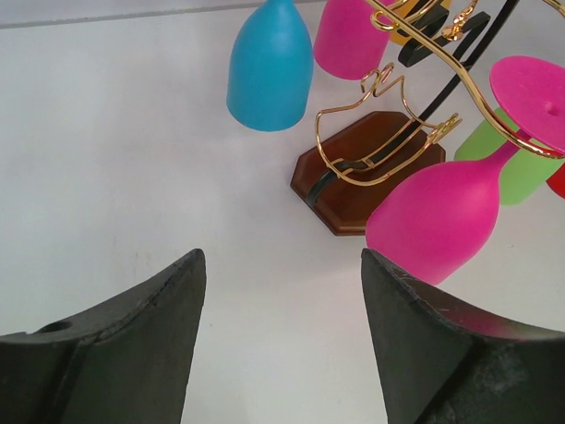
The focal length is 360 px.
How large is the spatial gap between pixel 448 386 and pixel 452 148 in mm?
517

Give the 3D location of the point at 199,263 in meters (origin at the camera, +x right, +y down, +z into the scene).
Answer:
(-0.032, 0.020, 0.141)

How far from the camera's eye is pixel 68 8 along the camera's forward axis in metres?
0.59

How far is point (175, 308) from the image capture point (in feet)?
0.36

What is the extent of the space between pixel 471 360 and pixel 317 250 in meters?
0.37

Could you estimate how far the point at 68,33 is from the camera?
569 millimetres

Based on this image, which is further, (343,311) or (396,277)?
(343,311)

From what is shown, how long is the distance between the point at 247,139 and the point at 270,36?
0.698ft

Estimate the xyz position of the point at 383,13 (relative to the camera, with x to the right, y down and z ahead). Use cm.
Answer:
(6.0, -11.8, 21.1)

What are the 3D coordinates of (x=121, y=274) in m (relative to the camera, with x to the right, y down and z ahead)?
(-0.177, 0.069, 0.395)

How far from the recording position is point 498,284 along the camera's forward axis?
427mm

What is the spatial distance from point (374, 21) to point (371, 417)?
34.6cm

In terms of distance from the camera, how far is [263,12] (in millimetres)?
287

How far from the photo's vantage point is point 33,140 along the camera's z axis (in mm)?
467

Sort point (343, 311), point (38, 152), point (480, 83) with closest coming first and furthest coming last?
point (343, 311), point (38, 152), point (480, 83)

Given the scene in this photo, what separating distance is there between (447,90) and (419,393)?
0.46 metres

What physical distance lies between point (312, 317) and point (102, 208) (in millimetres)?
277

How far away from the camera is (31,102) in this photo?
49.7 cm

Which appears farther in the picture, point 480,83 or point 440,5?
point 480,83

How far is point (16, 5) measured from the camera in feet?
1.85

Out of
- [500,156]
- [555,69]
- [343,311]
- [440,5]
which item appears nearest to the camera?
[555,69]

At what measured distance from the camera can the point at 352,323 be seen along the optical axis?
15.38 inches

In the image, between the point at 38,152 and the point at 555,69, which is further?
the point at 38,152
